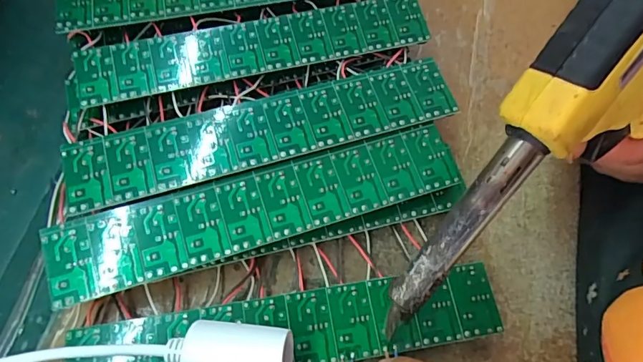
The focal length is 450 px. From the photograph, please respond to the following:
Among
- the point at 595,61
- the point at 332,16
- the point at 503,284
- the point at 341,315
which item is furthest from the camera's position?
the point at 332,16

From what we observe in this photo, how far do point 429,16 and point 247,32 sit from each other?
0.135 metres

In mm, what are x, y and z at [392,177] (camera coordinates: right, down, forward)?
(37, -2, 233)

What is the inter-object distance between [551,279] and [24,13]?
1.218 ft

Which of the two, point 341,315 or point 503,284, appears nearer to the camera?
point 341,315

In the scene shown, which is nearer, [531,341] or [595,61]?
[595,61]

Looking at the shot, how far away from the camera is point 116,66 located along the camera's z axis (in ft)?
0.811

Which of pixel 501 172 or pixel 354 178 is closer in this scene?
pixel 501 172

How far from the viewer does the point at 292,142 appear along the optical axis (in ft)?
0.757

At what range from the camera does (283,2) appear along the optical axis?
0.271 metres

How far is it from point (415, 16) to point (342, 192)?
0.126 meters

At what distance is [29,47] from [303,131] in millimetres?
197

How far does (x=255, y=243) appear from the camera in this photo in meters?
0.214

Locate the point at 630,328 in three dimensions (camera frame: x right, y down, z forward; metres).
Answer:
(0.134, 0.064, 0.193)

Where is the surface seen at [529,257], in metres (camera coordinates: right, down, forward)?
(0.116, 0.042, 0.248)

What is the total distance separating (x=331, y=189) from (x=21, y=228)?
16.9 cm

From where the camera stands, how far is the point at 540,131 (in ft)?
0.539

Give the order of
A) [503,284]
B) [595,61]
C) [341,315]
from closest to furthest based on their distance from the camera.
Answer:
[595,61], [341,315], [503,284]

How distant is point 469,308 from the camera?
0.220m

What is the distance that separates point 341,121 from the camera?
9.33 inches

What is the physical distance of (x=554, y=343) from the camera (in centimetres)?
23.1

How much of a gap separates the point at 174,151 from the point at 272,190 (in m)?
0.053

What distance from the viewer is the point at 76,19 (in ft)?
0.843
